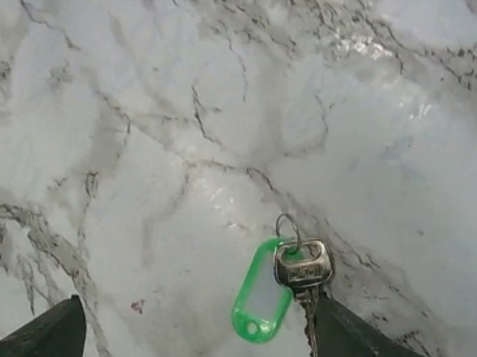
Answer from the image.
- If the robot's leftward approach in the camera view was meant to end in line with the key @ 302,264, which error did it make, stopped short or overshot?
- overshot
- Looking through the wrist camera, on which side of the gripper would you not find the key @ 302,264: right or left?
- left
